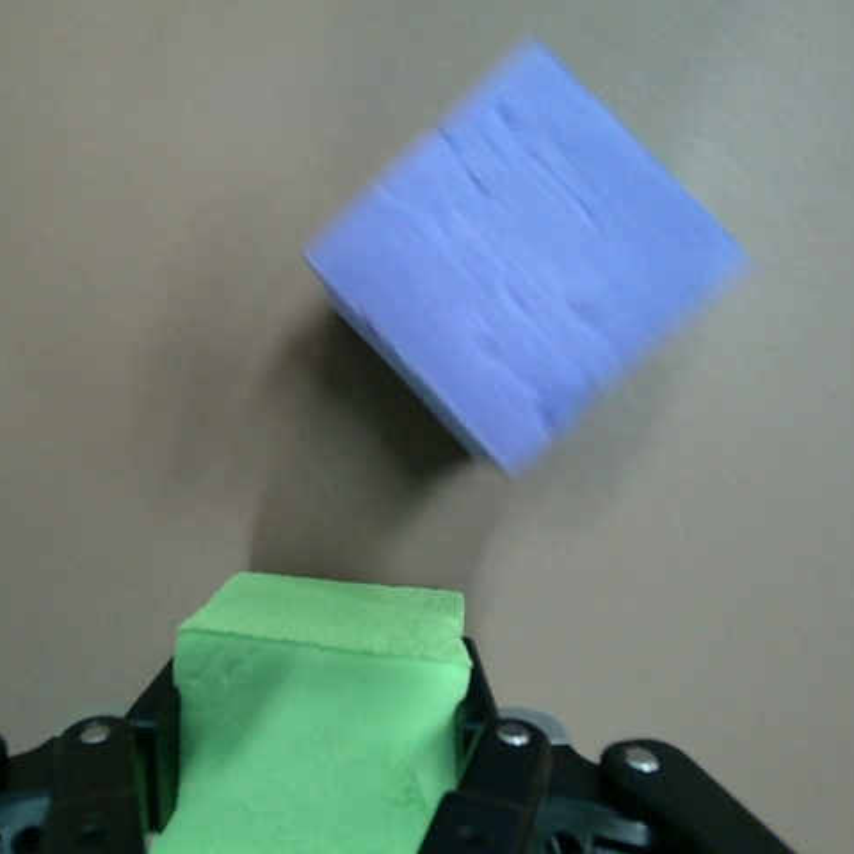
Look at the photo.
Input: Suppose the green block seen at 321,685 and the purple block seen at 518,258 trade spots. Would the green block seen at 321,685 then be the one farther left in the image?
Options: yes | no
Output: no
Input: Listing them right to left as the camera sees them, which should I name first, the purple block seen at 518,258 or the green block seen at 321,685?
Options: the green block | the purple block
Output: the purple block
